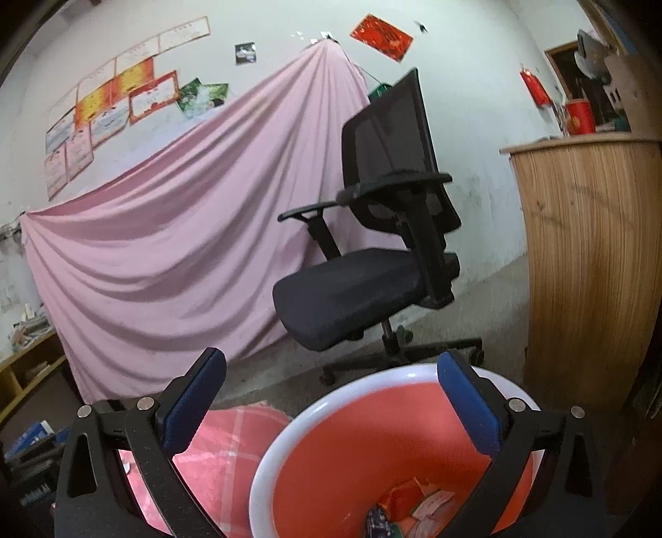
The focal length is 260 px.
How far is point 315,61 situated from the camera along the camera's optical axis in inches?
34.18

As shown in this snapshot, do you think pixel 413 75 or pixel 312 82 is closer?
pixel 413 75

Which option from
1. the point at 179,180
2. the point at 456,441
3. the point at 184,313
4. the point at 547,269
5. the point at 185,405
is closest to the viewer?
the point at 185,405

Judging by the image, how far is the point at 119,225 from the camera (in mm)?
787

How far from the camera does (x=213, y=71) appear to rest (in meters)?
0.806

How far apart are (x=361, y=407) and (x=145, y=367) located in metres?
1.059

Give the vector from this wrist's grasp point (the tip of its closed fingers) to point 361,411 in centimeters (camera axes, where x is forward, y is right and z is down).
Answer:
(14.8, 3.9, 12.9)

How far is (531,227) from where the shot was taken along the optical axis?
44.0cm

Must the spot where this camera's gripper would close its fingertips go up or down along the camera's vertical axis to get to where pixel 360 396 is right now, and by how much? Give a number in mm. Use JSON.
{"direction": "down", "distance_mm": 110}

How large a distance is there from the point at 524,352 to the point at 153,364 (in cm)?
153.3

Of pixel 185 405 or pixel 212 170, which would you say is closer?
pixel 185 405

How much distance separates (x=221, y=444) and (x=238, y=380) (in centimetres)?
95.5

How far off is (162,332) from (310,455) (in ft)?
3.026

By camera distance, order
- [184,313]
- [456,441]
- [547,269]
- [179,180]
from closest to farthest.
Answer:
[456,441] → [547,269] → [179,180] → [184,313]

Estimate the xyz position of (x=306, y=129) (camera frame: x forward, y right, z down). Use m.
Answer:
(0.928, -0.091, -0.608)

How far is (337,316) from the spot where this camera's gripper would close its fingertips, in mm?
315

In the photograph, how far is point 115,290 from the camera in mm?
798

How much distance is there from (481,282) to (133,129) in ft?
6.689

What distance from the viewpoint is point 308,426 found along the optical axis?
0.259 meters

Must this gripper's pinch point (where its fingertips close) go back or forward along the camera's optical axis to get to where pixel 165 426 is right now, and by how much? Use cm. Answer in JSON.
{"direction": "back", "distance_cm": 7.2}

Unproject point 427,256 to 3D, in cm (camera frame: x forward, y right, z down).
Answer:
(43.1, 17.7, -3.4)

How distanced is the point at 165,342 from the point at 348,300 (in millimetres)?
861

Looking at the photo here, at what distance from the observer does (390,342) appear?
0.760 m

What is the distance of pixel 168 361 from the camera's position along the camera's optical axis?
90.2 centimetres

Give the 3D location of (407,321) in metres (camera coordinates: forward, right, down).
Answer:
(1.224, 0.400, 0.231)

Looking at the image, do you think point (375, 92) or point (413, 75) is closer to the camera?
point (413, 75)

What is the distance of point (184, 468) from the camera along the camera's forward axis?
19.2 centimetres
